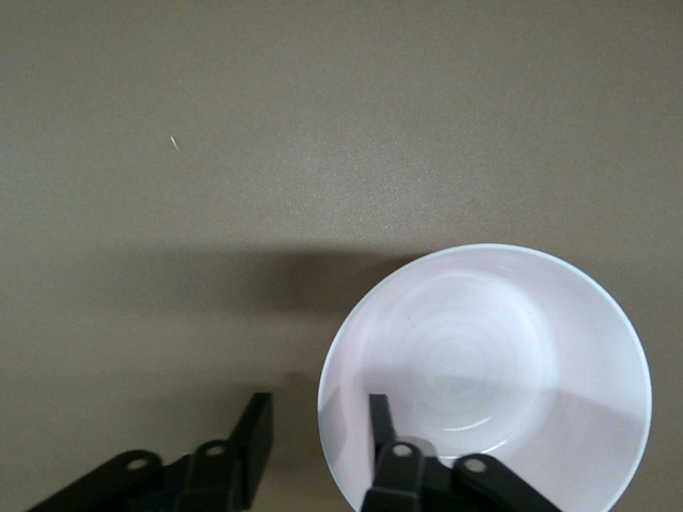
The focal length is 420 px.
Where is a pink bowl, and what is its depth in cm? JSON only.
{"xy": [502, 363], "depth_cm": 18.3}
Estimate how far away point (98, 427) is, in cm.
18.8
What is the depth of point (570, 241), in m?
0.178
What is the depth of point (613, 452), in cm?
15.4
